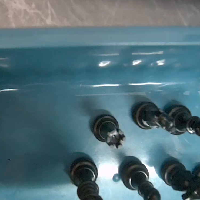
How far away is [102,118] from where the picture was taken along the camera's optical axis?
4.82 inches

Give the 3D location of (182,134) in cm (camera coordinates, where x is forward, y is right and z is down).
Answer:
(14.2, 6.0, 2.5)

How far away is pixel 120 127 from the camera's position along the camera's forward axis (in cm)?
13.1

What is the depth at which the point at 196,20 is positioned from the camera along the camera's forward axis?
0.138m

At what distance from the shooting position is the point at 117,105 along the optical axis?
12.9 cm

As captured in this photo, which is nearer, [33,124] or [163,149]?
[33,124]

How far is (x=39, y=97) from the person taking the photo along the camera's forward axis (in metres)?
0.116

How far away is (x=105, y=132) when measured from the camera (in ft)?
0.358

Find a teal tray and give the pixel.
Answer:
(77, 37)

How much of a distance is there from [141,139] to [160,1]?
88 millimetres

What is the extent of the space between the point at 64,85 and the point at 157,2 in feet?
0.264

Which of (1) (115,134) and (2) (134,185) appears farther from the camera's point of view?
(2) (134,185)

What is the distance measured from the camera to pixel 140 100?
13.2cm

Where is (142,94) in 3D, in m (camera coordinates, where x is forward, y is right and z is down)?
(0.132, 0.029, -0.003)

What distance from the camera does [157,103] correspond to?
0.135m

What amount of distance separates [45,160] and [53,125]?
0.024 meters

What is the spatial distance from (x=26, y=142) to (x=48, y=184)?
0.033m
